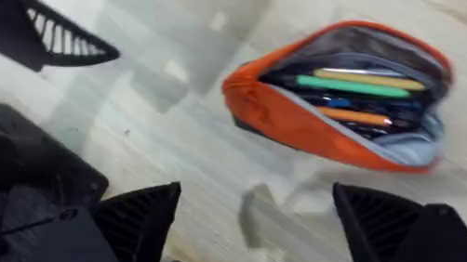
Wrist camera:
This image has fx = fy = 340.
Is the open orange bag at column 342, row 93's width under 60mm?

no

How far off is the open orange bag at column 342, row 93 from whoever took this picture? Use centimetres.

approx. 35.3cm

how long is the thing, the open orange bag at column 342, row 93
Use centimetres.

approx. 20.4cm

